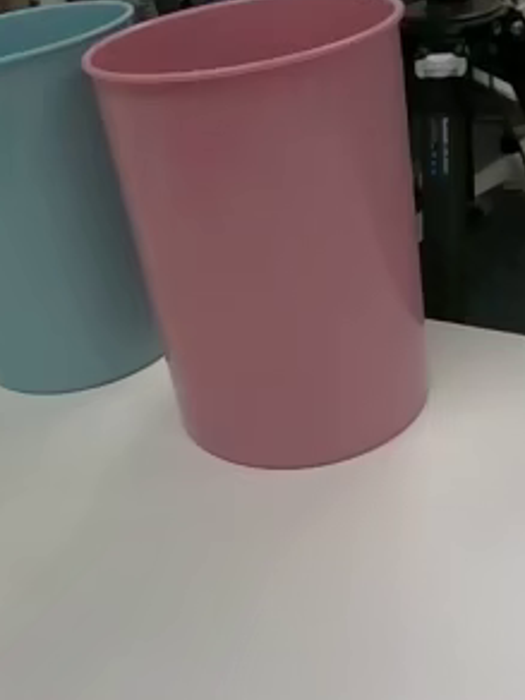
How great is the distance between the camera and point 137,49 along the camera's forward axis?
1.711 ft

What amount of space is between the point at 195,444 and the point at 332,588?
0.138m

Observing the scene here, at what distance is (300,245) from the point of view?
0.441m

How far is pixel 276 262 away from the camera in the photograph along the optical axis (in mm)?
445

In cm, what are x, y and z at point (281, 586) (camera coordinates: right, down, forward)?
(0.8, 10.4, 43.6)

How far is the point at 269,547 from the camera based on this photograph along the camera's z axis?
0.458 m

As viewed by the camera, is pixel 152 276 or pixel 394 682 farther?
pixel 152 276

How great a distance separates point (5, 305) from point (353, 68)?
280mm

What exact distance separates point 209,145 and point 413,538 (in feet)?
0.666

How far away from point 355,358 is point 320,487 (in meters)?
0.069

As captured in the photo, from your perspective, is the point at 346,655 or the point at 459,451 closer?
the point at 346,655

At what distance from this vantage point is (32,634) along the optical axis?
0.434 meters

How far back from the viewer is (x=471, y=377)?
55.4 cm

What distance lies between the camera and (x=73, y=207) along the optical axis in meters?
0.551

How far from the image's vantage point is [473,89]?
2.509ft

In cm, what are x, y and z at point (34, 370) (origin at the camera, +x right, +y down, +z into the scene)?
(-14.5, 1.2, 60.3)

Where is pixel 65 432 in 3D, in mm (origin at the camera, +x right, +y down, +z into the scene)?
(-118, 49, 571)

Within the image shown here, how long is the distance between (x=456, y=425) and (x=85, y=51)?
0.949 feet

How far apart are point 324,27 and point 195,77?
0.149 metres

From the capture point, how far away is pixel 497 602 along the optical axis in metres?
0.409

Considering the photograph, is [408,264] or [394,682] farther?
[408,264]
